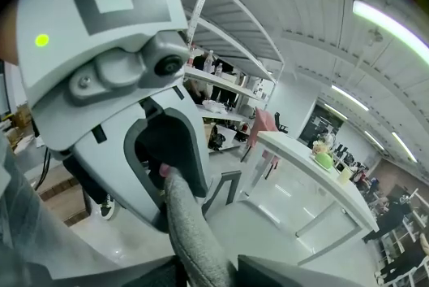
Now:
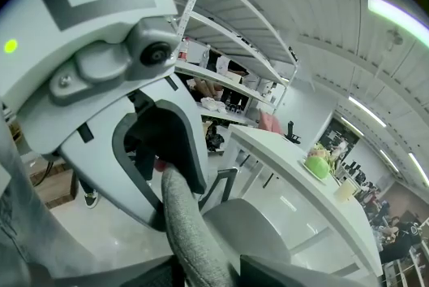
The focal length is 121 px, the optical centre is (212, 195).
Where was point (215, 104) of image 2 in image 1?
[217, 106]
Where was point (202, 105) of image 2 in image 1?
[204, 107]
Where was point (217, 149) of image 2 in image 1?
[220, 148]
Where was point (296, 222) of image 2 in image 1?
[298, 206]
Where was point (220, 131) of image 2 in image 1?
[221, 130]
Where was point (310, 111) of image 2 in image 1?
[294, 102]
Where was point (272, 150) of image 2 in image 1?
[295, 152]
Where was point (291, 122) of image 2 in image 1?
[277, 113]
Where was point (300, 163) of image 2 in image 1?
[311, 160]
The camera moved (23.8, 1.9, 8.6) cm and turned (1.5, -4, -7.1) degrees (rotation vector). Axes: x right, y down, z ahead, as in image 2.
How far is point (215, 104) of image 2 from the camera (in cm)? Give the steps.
Same point in image 1: (217, 106)
Lens distortion: too large to triangulate
Estimated depth: about 117.9 cm
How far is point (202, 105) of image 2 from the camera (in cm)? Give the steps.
Same point in image 1: (204, 107)
Lens distortion: too large to triangulate
Estimated depth: about 119.3 cm
